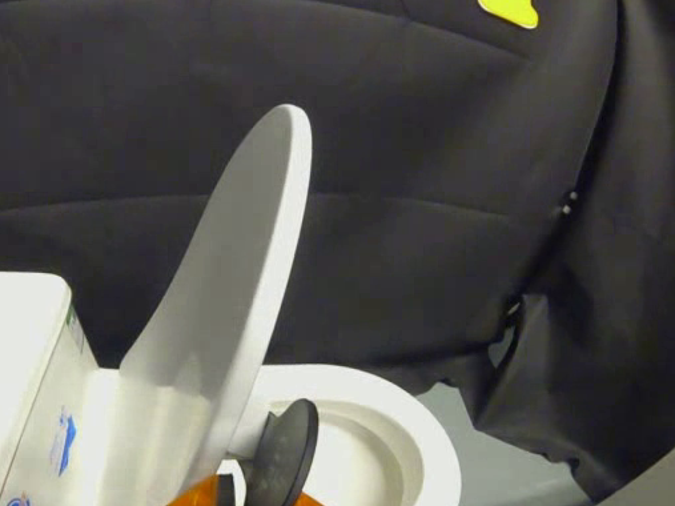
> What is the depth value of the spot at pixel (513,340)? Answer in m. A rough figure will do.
1.16
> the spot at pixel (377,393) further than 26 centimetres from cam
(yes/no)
yes
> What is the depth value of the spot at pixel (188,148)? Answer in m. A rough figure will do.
0.60
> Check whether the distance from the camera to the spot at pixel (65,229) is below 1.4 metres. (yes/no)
yes
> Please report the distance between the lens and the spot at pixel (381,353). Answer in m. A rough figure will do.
1.03
